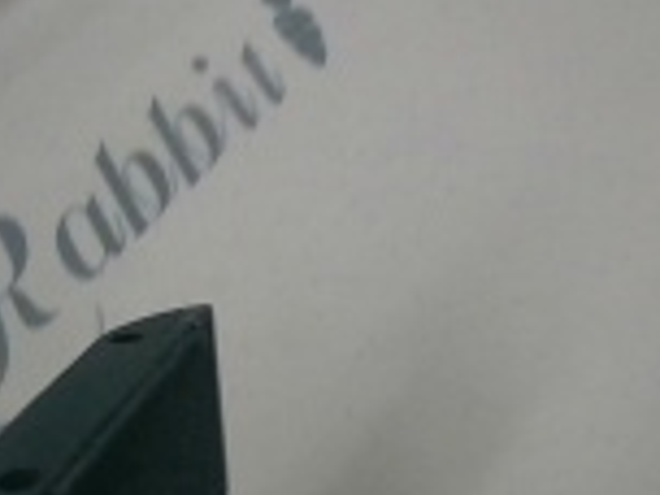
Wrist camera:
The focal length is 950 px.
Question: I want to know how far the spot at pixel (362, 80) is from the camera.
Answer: 0.192 meters

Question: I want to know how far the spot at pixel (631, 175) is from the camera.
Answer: 0.190 meters

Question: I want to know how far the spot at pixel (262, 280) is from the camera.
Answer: 0.171 meters

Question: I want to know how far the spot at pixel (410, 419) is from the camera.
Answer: 0.162 meters

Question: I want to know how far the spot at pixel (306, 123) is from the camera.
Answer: 0.186 meters

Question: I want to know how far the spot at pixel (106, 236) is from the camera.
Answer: 0.172 meters

